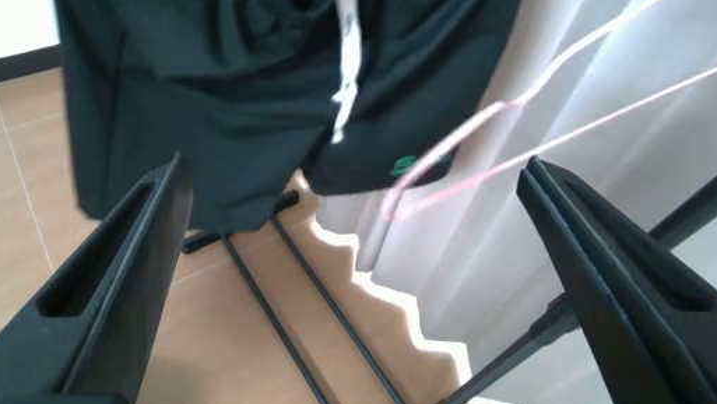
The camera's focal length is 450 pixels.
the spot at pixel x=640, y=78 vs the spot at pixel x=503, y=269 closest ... The spot at pixel x=640, y=78.
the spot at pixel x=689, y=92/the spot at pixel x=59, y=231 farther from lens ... The spot at pixel x=59, y=231.
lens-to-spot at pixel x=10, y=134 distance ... 136 centimeters.
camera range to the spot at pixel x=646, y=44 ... 51 centimeters.
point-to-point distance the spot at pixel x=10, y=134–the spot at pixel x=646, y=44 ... 168 centimeters.
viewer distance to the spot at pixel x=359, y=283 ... 127 centimeters.
